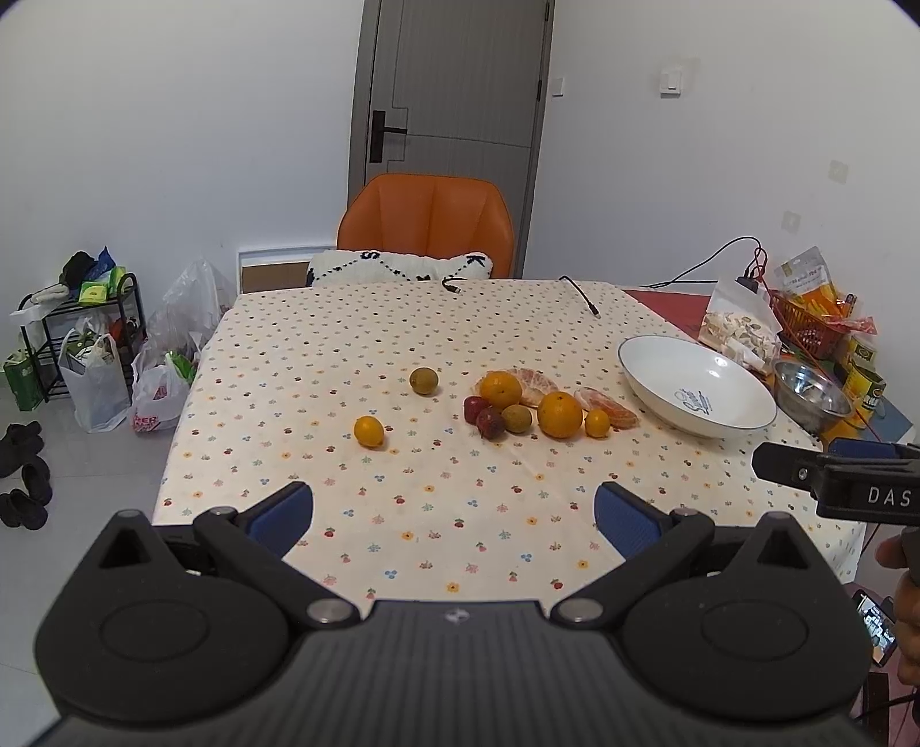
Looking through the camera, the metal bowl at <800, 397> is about 41.2 cm away.
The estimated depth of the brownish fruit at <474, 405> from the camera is 38.5 cm.
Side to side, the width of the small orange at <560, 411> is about 4.2 cm.
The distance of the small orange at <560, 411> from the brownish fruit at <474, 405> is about 7.7 cm.
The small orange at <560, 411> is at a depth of 37.1 cm.
